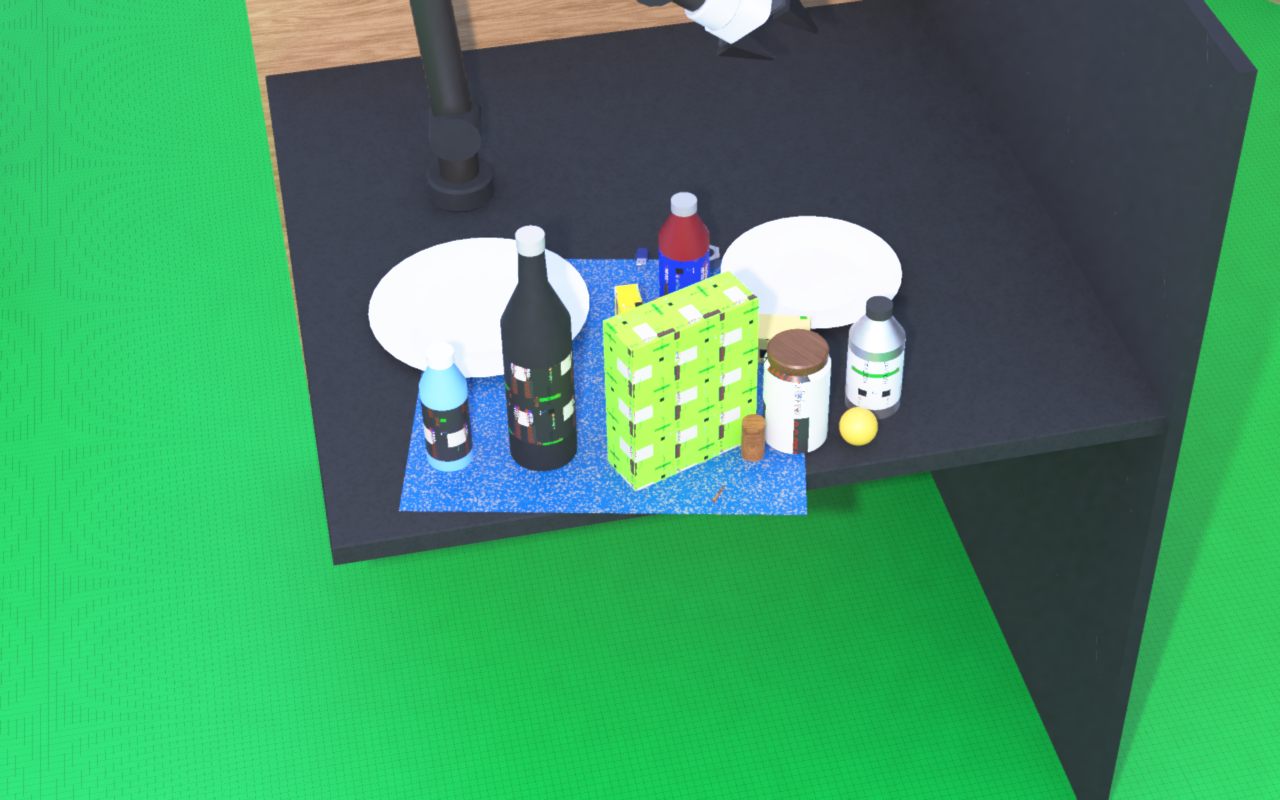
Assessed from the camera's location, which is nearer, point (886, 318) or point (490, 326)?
point (886, 318)

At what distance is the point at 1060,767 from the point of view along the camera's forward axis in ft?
9.843

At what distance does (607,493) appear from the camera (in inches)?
92.72

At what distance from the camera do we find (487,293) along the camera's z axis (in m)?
2.614

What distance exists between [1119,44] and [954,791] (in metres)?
1.102

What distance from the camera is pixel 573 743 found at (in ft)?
9.998

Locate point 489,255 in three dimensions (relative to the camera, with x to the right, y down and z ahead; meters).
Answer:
(-0.186, -0.179, 2.659)

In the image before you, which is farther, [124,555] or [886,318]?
[124,555]

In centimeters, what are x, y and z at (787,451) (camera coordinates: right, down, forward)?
(16.4, 5.7, 238.8)

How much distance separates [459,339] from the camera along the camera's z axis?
2.550 meters

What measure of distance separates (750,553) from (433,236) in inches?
34.27

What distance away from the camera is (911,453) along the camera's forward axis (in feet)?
7.860

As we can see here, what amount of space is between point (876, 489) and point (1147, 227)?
1.087 m

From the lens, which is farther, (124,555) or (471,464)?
(124,555)

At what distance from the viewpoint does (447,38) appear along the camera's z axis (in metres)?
2.595

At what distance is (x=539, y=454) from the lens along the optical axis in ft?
7.762

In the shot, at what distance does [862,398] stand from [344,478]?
0.587 m
